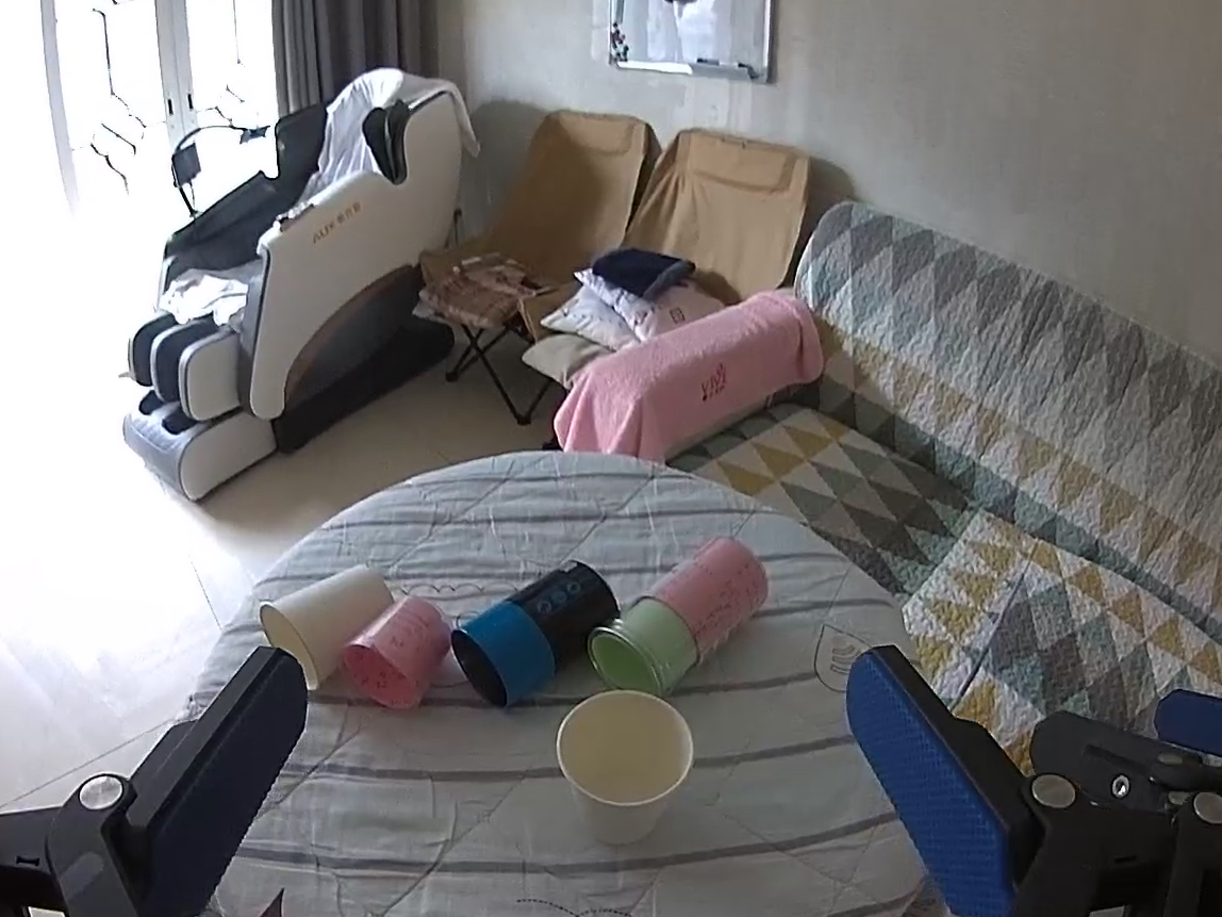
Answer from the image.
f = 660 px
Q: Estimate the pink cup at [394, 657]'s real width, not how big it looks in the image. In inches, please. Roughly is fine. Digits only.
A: 2
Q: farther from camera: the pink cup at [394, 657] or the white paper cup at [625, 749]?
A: pink cup
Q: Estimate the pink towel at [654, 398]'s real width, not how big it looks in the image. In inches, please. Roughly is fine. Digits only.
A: 8
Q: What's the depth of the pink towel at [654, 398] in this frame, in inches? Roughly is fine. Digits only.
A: 44
